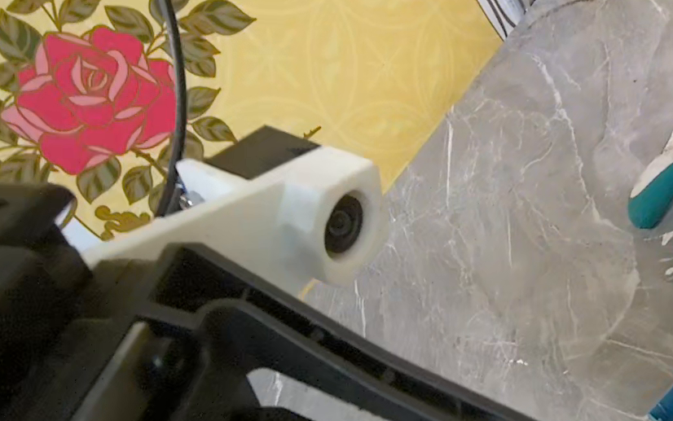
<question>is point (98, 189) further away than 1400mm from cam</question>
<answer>No.</answer>
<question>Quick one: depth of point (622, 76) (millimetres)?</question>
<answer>458mm.</answer>
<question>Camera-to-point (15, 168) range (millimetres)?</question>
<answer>570mm.</answer>
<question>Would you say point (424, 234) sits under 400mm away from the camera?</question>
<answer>No.</answer>
